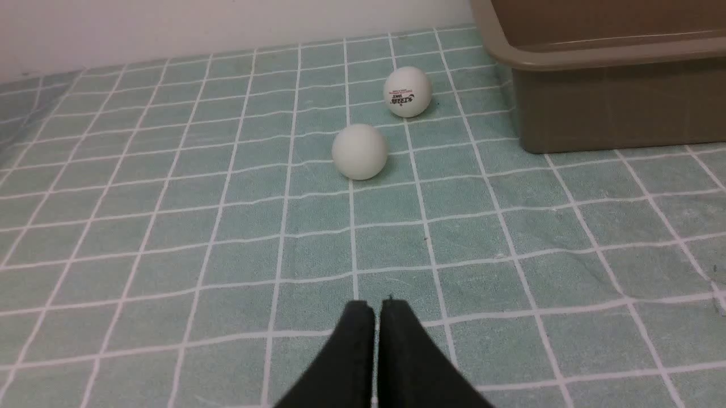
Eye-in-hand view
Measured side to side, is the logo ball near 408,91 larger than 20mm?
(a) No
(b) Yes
b
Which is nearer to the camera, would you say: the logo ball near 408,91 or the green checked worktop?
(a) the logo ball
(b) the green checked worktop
b
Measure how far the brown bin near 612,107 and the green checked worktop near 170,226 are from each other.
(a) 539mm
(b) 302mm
b
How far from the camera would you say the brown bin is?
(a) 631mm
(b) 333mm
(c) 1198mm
b
